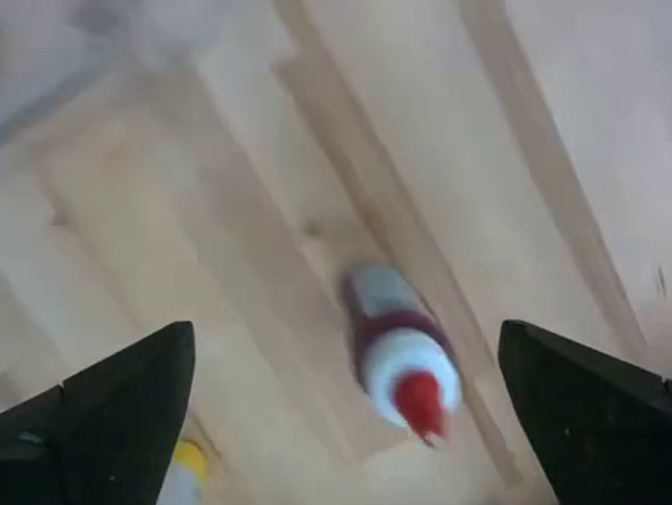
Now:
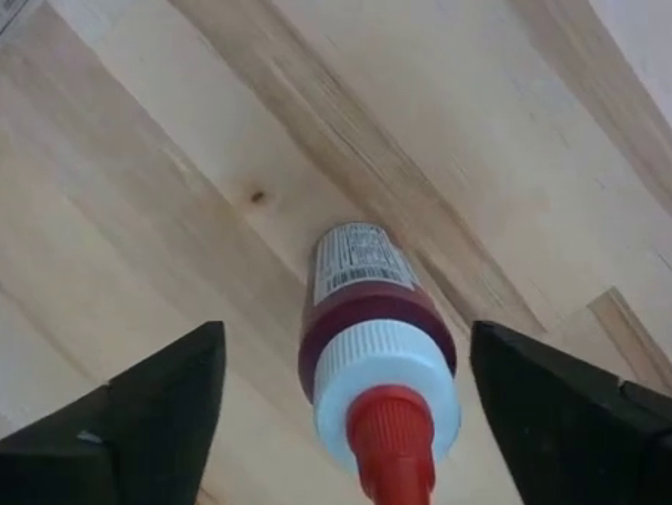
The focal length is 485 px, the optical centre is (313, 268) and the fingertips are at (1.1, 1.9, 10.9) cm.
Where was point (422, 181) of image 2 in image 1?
[433, 246]
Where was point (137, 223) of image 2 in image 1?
[217, 231]
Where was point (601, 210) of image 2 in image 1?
[550, 287]
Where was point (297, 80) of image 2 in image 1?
[360, 158]
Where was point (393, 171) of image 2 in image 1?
[415, 235]
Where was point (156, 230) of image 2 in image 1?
[231, 239]
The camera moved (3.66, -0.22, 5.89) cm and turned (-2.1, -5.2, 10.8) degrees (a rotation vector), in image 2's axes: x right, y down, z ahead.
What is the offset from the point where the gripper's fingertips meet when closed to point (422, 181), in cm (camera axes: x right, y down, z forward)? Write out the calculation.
Same point in image 1: (433, 246)
Lens distortion: small
Without the rotation = (433, 246) rotated by (2.1, 5.2, -10.8) degrees = (473, 200)
Shift in x = 473 − 422 = 51 px
Pixels from centre = 473 − 313 = 160 px
Depth = (focal length × move right − pixels from centre × move ahead) / shift = (485 × 3.66 − 160 × 5.89) / 51 = (1775.1 − 942.4) / 51 = 832.7 / 51 = 16.3 cm
Right of the camera = (x − centre x) × depth / focal length = (422 − 313) × 16.3 / 485 = 3.7 cm
Down from the camera = (y − centre y) × depth / focal length = (181 − 268) × 16.3 / 485 = -2.9 cm
Offset = (right, down, depth) − fingertips = (3.7, -2.9, 16.3) − (1.1, 1.9, 10.9) = (2.6, -4.8, 5.4) cm
Would closing now pinch that exact spot? no
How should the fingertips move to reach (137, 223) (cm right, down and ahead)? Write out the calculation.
Same point in image 1: (217, 231)
Lens distortion: small
Without the rotation = (217, 231) rotated by (2.1, 5.2, -10.8) degrees = (255, 228)
Shift in x = 255 − 137 = 118 px
Pixels from centre = 255 − 313 = -58 px
Depth = (focal length × move right − pixels from centre × move ahead) / shift = (485 × 3.66 − (-58) × 5.89) / 118 = (1775.1 − (-341.62)) / 118 = 2116.72 / 118 = 17.9 cm
Right of the camera = (x − centre x) × depth / focal length = (137 − 313) × 17.9 / 485 = -6.5 cm
Down from the camera = (y − centre y) × depth / focal length = (223 − 268) × 17.9 / 485 = -1.7 cm
Offset = (right, down, depth) − fingertips = (-6.5, -1.7, 17.9) − (1.1, 1.9, 10.9) = (-7.6, -3.6, 7.0) cm
Would closing now pinch that exact spot? no
